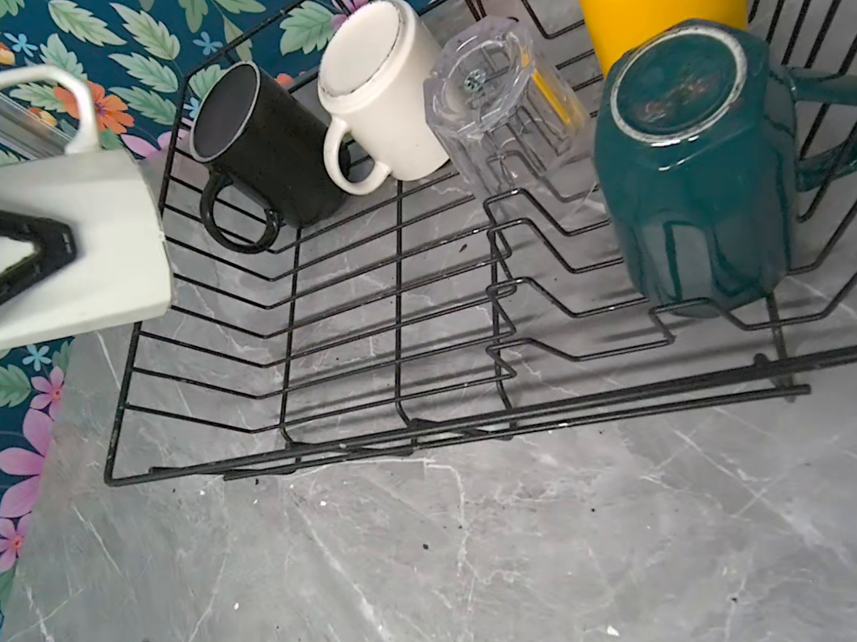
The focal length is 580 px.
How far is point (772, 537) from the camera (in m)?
0.276
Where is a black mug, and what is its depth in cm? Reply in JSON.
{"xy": [257, 136], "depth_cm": 41.7}
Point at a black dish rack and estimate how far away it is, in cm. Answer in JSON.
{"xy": [448, 317], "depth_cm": 41.3}
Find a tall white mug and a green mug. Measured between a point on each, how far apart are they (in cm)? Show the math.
Tall white mug: at (385, 49), depth ≈ 36.6 cm
Green mug: at (702, 173), depth ≈ 21.0 cm
Gap in the image plane ≈ 17.4 cm
Depth gap = 36.6 − 21.0 = 15.6 cm
Distance = √(gap in the image plane² + depth gap²) = √(17.4² + 15.6²) = 23.4 cm
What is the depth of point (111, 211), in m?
0.274
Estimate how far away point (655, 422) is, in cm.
31.9
